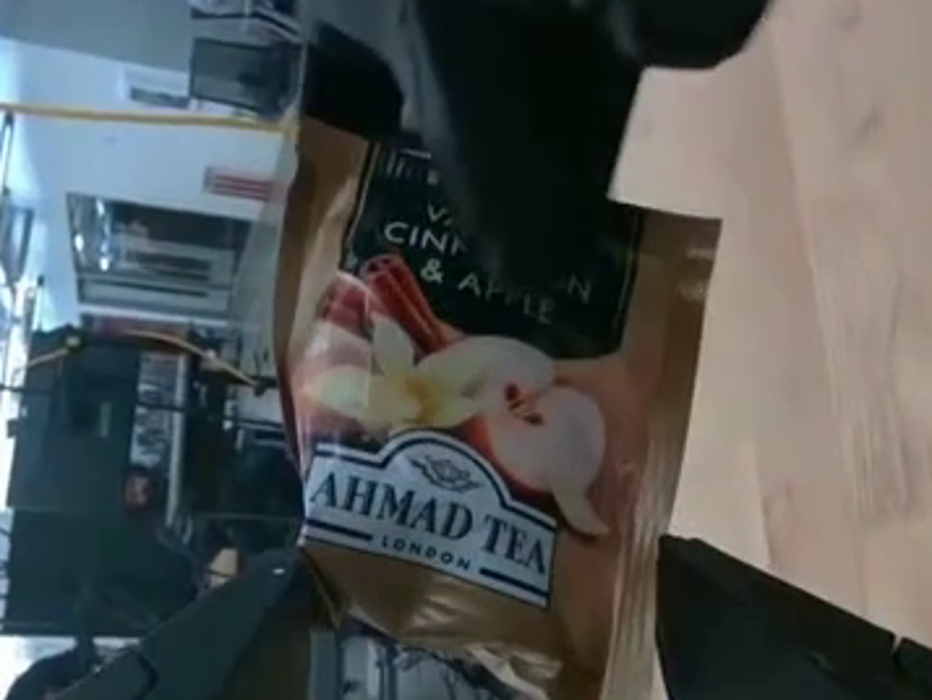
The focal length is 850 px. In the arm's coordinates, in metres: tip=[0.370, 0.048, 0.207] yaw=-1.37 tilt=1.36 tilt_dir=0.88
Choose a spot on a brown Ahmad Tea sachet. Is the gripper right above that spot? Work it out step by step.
Brown Ahmad Tea sachet: at (473, 434)
Going straight down, the gripper lands at: (474, 563)
Error right in the image ~ 0.009 m
Error up in the image ~ 0.014 m
Image right, in the arm's axes = (cos(yaw), sin(yaw)) = (cos(-1.37), sin(-1.37)) = (0.199, -0.980)
Image up, in the arm's axes = (-sin(yaw), cos(yaw)) = (0.980, 0.199)
Move = error right * image right + error up * image up = 0.009 * (0.199, -0.980) + 0.014 * (0.980, 0.199) = (0.016, -0.006) m
Goal = tip + move = (0.370, 0.048) + (0.016, -0.006) = (0.386, 0.042) m
Distance to move = sqrt(0.016**2 + (-0.006)**2) = 0.017 m
Lined up (within 0.02 m)? 0.017 < 0.02, so yes
